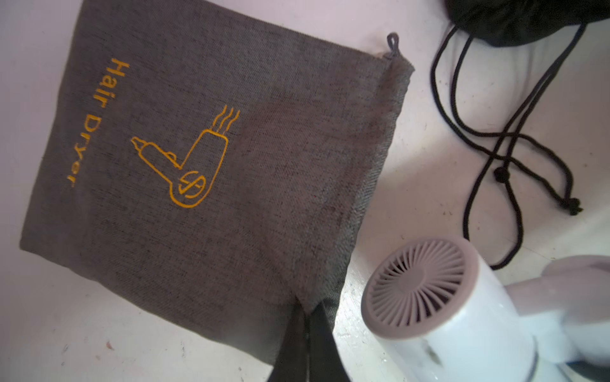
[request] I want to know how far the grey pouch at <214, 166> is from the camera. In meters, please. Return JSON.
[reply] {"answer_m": 0.145}
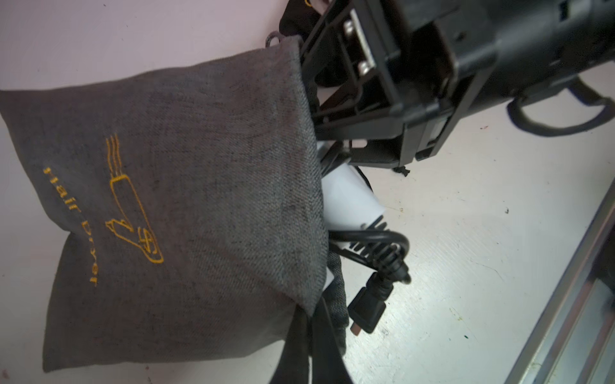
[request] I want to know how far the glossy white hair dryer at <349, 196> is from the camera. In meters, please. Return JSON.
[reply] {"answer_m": 0.106}
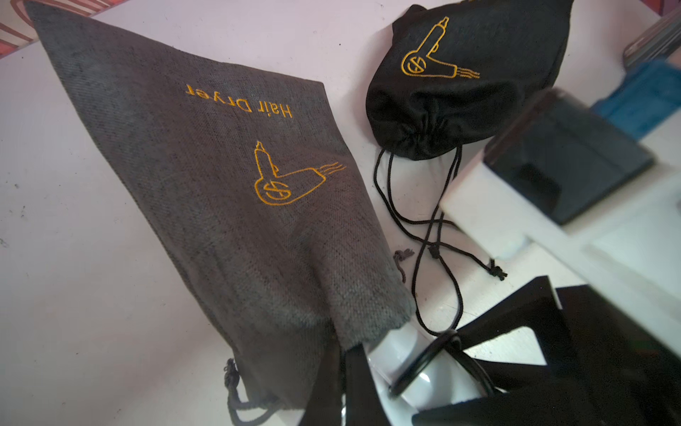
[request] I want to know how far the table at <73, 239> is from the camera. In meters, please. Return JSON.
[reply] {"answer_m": 0.228}
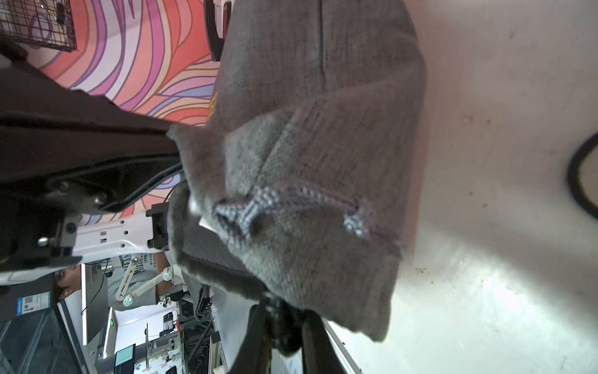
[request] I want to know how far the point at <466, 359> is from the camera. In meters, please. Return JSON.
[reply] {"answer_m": 0.120}
